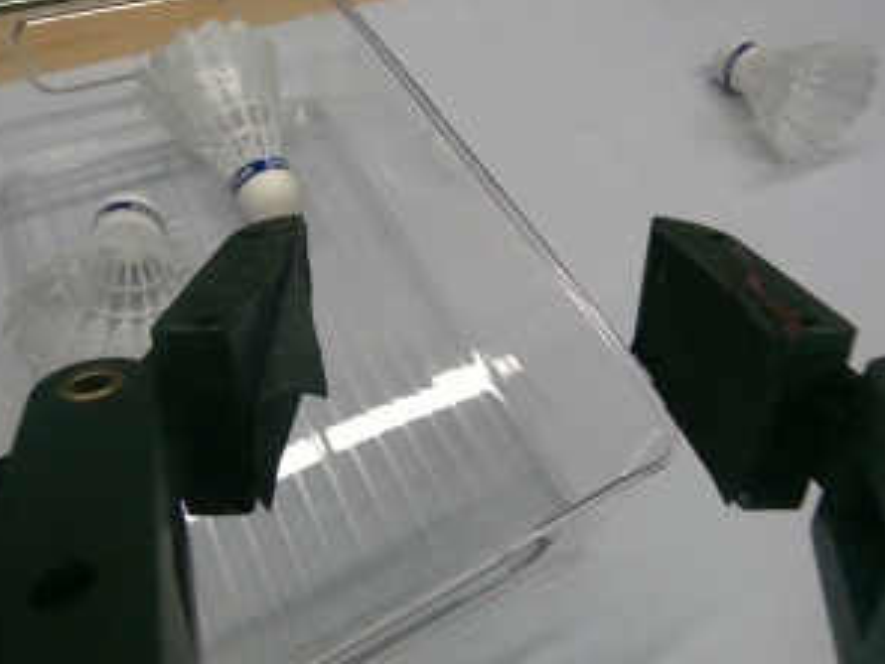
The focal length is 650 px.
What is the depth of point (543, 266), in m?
0.189
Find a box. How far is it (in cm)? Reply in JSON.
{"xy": [490, 424], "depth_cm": 23.9}
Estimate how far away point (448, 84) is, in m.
0.354
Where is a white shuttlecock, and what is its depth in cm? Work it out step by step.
Pixel: (806, 84)
Edges: (795, 49), (795, 159)
Apparent size = 159 - 49 = 110 px
Physical size ~ 5.7 cm
Depth = focal length * physical size / apparent size = 650 * 5.7 / 110 = 33.7 cm
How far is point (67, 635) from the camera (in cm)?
4.7
